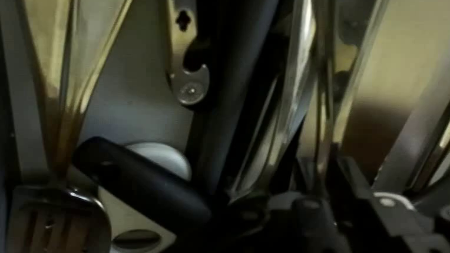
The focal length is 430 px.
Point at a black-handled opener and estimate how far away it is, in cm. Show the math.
Pixel: (146, 188)
Endpoints: (130, 206), (155, 163)
Apparent size = sqrt((155 - 130)^2 + (206 - 163)^2) = 50 px
Real size: about 2.5 cm
Distance from the camera = focal length * real size / apparent size = 430 * 2.5 / 50 = 21.5 cm
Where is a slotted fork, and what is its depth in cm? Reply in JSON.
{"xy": [55, 244], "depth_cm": 23.3}
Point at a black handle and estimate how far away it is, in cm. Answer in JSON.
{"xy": [240, 62], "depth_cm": 18.5}
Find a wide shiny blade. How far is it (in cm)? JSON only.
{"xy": [404, 38], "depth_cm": 18.0}
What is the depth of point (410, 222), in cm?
11.7
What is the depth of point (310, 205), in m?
0.125
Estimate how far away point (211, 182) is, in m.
0.238
